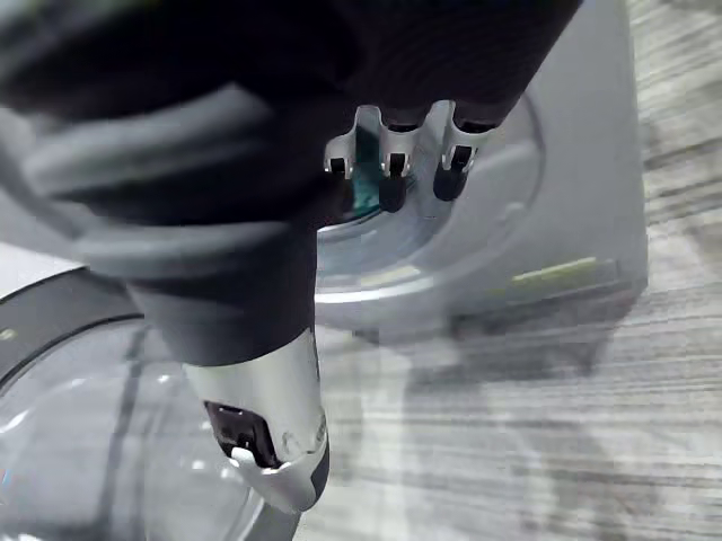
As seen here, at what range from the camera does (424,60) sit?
51 millimetres

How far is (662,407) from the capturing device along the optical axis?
0.45m

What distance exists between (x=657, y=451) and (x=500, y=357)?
0.23 meters

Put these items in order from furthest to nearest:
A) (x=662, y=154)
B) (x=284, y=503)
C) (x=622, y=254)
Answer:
(x=662, y=154), (x=622, y=254), (x=284, y=503)

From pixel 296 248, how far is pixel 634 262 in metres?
0.55

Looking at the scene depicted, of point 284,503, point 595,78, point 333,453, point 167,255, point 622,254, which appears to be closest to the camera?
point 167,255

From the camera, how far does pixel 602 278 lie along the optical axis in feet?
1.64

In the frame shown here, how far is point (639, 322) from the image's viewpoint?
0.49 m

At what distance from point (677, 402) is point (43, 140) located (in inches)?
25.41

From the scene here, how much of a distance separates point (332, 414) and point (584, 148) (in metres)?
0.74

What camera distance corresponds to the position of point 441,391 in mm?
659

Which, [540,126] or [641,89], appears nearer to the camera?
[540,126]

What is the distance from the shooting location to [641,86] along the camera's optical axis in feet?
1.82

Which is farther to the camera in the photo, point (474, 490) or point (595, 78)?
point (474, 490)

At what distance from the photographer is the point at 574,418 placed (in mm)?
514

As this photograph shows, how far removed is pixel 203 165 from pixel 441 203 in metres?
0.28

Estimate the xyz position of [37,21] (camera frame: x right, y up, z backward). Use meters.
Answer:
(-0.033, 0.027, -0.034)

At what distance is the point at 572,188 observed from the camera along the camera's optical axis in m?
0.28

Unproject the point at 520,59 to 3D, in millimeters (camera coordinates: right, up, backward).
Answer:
(31, 41, -62)

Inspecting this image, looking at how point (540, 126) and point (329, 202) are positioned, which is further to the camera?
point (540, 126)

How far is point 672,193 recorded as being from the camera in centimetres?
49.6

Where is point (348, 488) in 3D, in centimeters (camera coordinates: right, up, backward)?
(-0.8, -45.1, -74.1)

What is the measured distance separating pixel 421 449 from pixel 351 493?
0.669 ft
